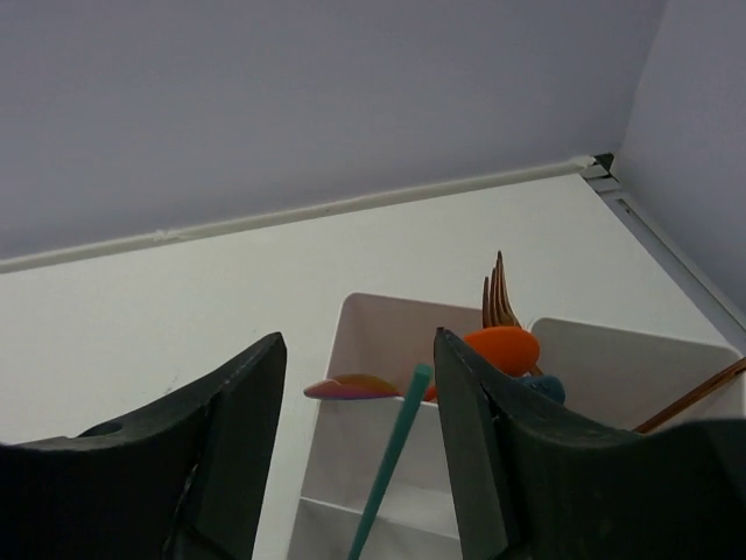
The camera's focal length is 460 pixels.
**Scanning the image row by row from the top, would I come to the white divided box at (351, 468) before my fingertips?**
No.

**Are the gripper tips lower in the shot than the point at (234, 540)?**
No.

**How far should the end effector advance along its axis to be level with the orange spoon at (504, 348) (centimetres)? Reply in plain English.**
2.6cm in the pointing direction.

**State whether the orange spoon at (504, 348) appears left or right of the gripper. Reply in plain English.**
Hmm, right.

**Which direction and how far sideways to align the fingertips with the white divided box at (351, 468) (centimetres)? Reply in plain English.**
Should be 0.7cm left.

